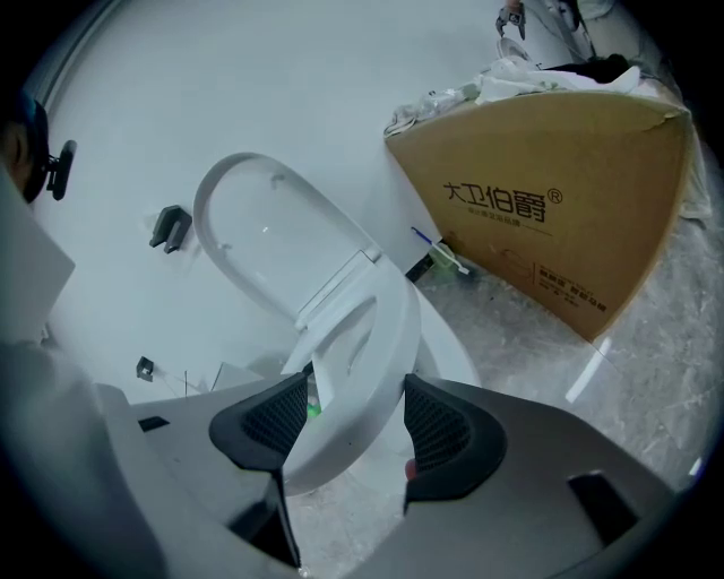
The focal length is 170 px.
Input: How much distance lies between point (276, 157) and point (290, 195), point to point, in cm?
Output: 24.0
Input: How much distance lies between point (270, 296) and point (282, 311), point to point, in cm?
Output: 6.1
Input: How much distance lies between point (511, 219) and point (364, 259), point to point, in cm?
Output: 42.3
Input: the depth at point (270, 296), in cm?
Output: 51.3
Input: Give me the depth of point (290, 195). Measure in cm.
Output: 41.4
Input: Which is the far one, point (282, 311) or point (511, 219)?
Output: point (282, 311)
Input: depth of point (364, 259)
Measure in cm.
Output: 49.2
